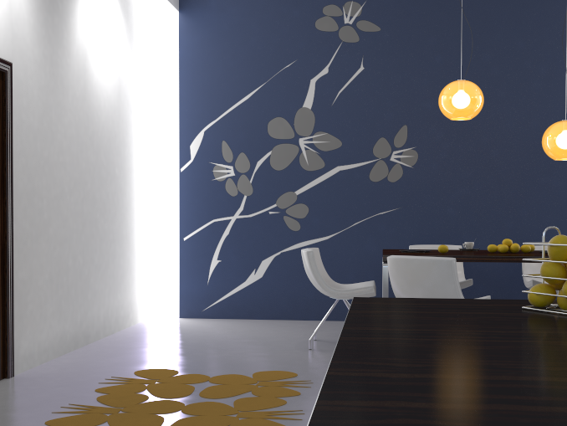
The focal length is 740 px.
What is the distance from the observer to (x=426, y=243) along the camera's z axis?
7.48 metres

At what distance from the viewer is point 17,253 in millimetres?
4984

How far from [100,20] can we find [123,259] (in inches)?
84.8

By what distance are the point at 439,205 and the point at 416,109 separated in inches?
39.3

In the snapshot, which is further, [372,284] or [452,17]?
[452,17]

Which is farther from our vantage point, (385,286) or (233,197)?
(233,197)

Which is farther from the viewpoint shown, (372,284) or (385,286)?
(372,284)

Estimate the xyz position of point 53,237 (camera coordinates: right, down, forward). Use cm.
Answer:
(-170, 18, 554)

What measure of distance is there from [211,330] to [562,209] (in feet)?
12.0

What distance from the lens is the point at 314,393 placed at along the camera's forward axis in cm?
441

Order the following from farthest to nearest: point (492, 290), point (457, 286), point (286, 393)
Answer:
1. point (492, 290)
2. point (457, 286)
3. point (286, 393)

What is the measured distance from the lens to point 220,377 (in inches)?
192

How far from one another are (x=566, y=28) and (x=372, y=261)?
300 cm

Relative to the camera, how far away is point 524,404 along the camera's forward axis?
74 cm

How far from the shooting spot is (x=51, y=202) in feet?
18.1

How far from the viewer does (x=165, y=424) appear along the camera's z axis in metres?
3.74

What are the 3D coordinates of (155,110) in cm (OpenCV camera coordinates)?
(-137, -110, 804)

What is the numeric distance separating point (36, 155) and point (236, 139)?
2797mm

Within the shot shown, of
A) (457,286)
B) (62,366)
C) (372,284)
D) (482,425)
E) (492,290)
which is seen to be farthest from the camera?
(492,290)

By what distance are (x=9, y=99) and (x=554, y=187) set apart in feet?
16.8

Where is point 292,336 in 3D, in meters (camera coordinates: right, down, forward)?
(0.08, 1.10, 6.57)

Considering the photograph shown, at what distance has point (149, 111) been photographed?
781cm

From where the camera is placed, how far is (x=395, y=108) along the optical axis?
7540mm
